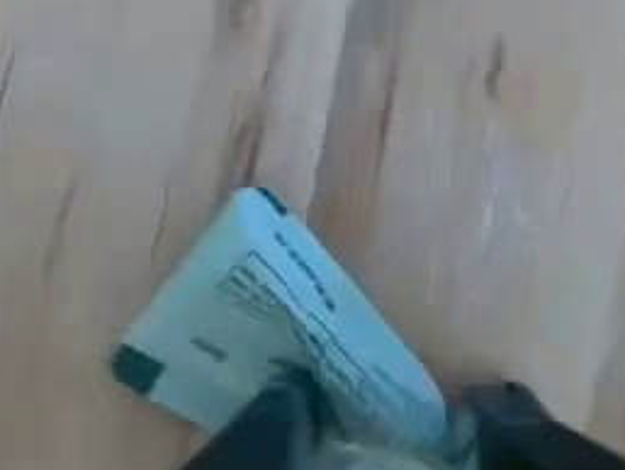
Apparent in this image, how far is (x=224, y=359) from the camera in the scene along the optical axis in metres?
0.09

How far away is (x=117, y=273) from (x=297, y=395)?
2.6 centimetres

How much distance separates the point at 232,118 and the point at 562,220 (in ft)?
0.13

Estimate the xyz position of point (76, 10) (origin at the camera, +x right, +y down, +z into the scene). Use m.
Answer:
(-0.027, -0.026, 0.092)

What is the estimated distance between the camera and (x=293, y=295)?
89 millimetres

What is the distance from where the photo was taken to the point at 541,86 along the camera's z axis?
93 millimetres

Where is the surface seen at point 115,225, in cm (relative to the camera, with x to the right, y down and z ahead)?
(-2.3, -0.1, 9.2)

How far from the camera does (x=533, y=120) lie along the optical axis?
0.304 feet

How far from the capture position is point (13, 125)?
0.302 ft

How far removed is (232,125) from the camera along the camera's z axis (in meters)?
0.09

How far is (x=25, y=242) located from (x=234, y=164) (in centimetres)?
2.6

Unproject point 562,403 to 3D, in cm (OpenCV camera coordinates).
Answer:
(3.0, 2.0, 9.3)

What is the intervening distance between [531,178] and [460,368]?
0.078 ft

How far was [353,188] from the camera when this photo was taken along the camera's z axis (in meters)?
0.09

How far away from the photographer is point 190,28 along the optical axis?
92mm

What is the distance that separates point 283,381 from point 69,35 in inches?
1.89

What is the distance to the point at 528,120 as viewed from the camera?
0.09 metres

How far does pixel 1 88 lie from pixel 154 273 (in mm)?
28
